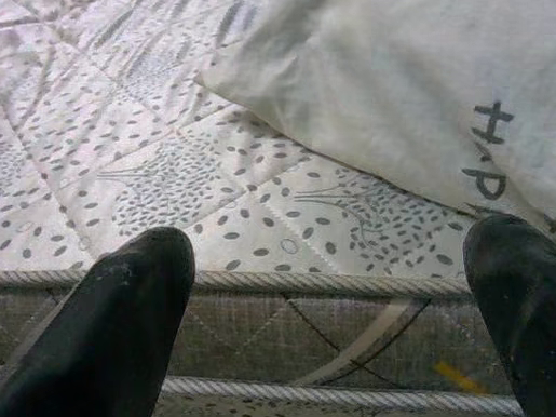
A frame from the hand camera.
1. Is the surface at <0, 315> in excess of 0.4 meters from the lens? True or false?
false
2. Depth of the surface at <112, 182> from the viewer?
0.313 meters
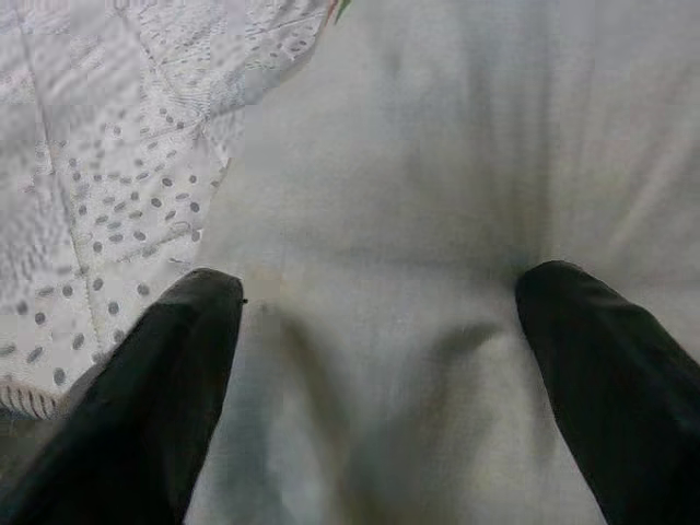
3. Is the surface at <142, 165> in excess of 0.5 meters from the lens? True or false?
false
4. Depth of the surface at <563, 27> from the viewer?
0.100 meters
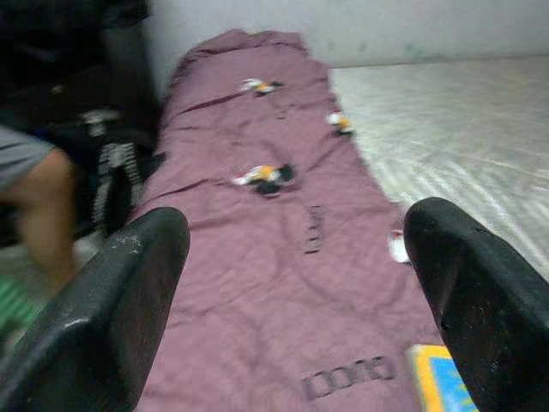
5. Is the surface at <256, 223> in excess of 1 meter from the lens? True or false?
false
6. Depth of the surface at <190, 312> from the viewer?
0.443 meters
